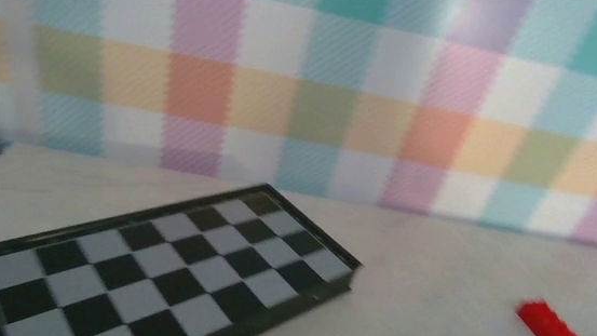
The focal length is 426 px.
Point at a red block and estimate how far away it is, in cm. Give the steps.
Position in the image: (547, 325)
Edges: (536, 335), (559, 316)
Apparent size = sqrt((559 - 536)^2 + (335 - 316)^2) = 30 px
Physical size: about 3.7 cm
Distance = focal length * physical size / apparent size = 426 * 3.7 / 30 = 52.5 cm
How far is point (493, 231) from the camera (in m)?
0.687
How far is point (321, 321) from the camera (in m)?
0.451
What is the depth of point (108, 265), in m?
0.397
